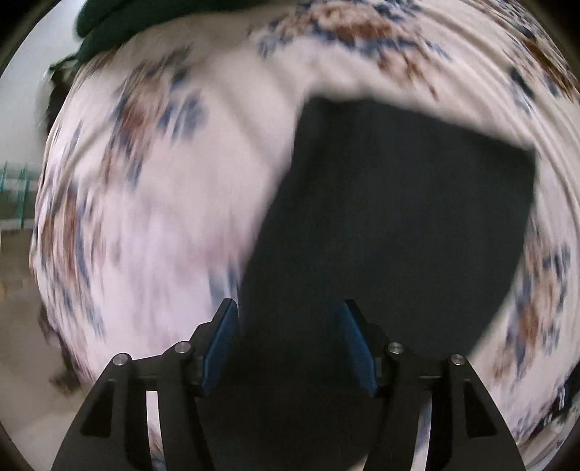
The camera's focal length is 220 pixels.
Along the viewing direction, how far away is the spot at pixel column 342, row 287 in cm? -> 14.7 cm.
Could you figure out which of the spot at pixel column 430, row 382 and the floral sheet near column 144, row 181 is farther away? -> The floral sheet near column 144, row 181.
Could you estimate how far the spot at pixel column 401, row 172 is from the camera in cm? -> 13.5 cm.
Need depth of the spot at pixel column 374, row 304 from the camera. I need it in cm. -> 14.2 cm.
